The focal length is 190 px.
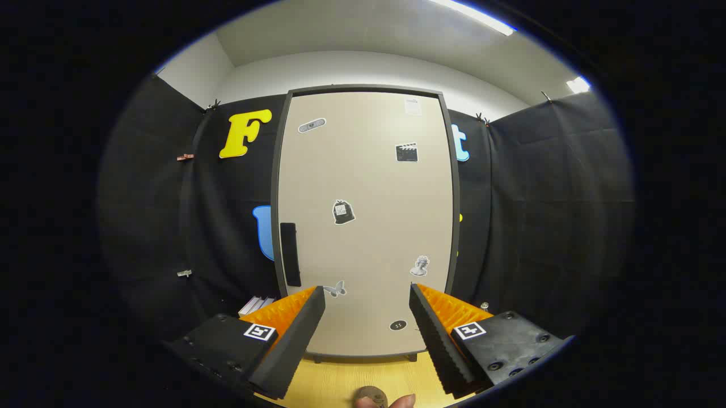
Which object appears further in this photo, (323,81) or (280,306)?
(323,81)

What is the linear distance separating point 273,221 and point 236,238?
0.641 m

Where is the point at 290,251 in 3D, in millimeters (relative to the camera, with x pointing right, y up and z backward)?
(-154, -92, -343)

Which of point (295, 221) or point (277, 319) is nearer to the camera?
point (277, 319)

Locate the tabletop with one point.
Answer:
[340,382]

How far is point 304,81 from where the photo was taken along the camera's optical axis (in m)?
0.842

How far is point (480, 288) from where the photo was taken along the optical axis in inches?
36.47

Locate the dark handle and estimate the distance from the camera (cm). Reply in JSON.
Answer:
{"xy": [290, 254], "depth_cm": 34.4}

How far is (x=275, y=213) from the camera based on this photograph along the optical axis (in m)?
0.342

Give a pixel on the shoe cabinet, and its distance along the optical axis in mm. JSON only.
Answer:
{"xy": [366, 226], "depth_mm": 353}

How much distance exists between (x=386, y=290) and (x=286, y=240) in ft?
0.787

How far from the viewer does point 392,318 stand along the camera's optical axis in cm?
36.9

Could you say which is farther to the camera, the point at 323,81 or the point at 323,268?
the point at 323,81

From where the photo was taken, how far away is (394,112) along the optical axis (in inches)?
13.69

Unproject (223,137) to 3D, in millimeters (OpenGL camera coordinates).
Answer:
(-786, 459, -705)

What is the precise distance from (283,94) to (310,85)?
0.224 meters

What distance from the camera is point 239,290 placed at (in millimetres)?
754

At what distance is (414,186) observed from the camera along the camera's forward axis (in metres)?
0.355

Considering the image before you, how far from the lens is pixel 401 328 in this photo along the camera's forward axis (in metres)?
0.373

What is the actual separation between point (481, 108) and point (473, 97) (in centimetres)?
12.5
